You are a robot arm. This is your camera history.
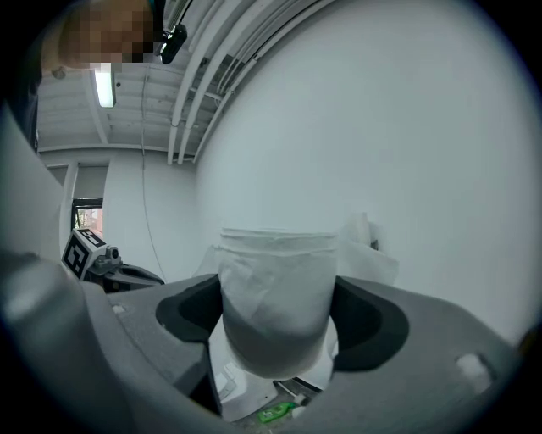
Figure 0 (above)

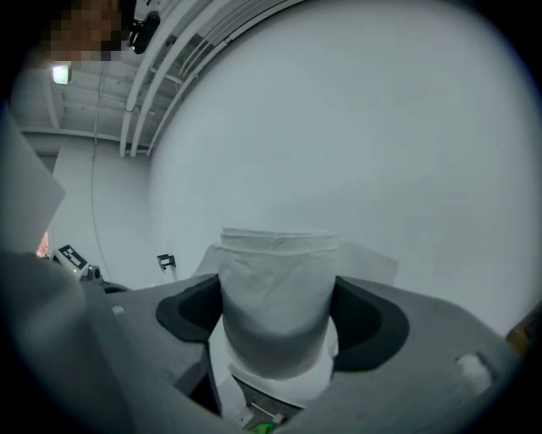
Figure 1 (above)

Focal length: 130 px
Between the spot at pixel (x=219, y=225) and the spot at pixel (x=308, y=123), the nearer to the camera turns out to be the spot at pixel (x=308, y=123).
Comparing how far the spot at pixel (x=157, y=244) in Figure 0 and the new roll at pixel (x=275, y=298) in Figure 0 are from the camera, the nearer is the new roll at pixel (x=275, y=298) in Figure 0.
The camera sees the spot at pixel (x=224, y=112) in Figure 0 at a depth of 123.6cm.
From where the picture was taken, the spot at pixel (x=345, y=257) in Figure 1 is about 19.0cm away.
